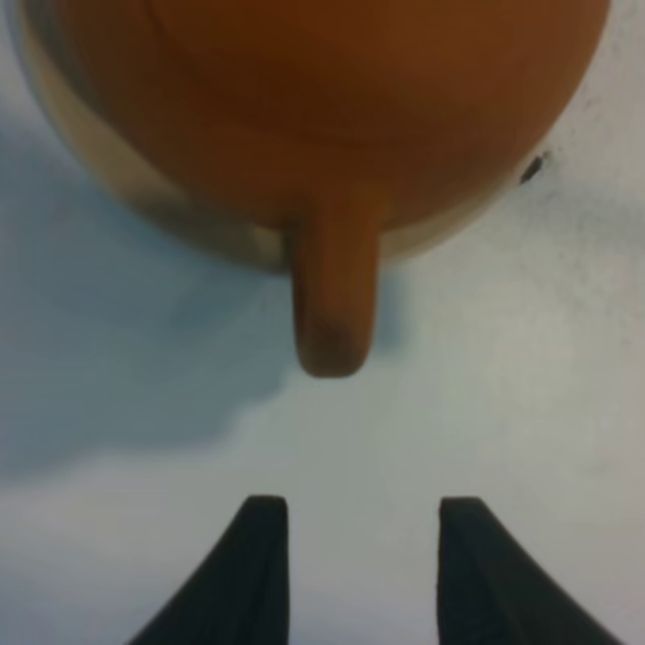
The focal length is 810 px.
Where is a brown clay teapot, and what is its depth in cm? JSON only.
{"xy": [333, 121], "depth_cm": 11.1}
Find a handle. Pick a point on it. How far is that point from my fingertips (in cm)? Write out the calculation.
Where the fingertips would meet: at (370, 527), depth: about 12.4 cm
Handle: at (336, 241), depth: about 12.0 cm
Ahead = object depth - fingertip depth = 12.0 - 12.4 = -0.4 cm
Right of the fingertips: about -0.5 cm
Down from the fingertips: about -4.3 cm
Total distance = sqrt(ahead^2 + right^2 + down^2) = sqrt((-0.4)^2 + (-0.5)^2 + (-4.3)^2) = 4.3 cm
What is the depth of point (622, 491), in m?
0.203
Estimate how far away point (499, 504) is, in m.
0.199
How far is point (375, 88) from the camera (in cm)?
10.9
